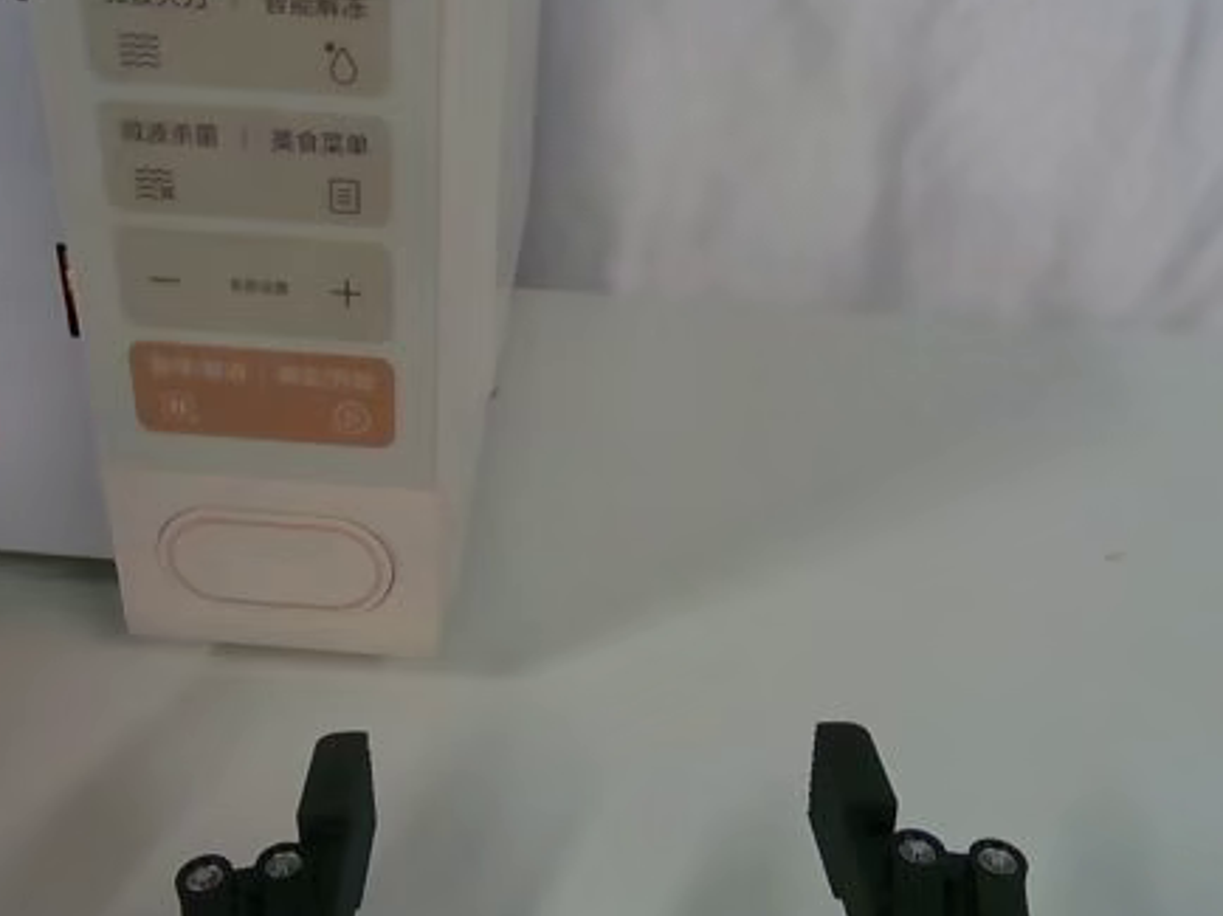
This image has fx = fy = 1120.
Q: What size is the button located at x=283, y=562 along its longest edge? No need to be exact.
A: 6 cm
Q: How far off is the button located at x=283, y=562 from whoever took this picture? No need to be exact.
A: 27 cm
